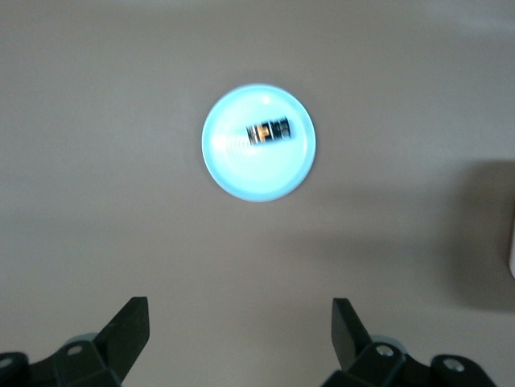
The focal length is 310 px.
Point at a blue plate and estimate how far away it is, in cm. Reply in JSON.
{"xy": [261, 172], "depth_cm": 52.5}
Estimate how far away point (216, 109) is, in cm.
51.0
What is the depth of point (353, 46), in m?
0.499
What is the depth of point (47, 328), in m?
0.584
